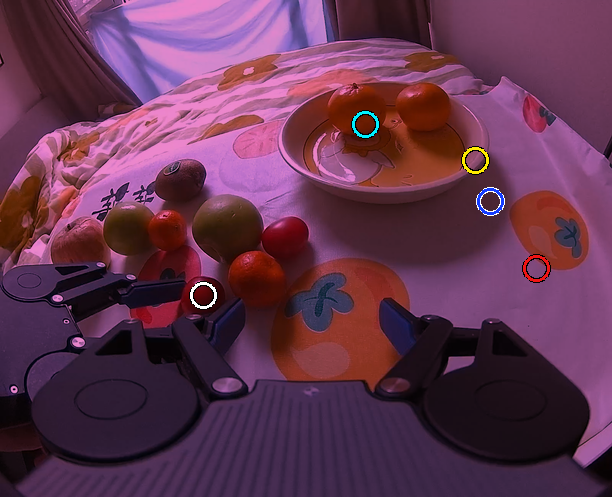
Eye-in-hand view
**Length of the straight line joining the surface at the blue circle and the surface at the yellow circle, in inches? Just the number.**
1.6

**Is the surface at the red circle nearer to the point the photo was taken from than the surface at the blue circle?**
Yep

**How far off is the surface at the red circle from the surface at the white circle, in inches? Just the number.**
9.5

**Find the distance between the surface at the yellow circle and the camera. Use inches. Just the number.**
7.5

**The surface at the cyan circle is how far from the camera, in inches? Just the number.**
10.2

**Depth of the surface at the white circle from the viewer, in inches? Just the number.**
7.1

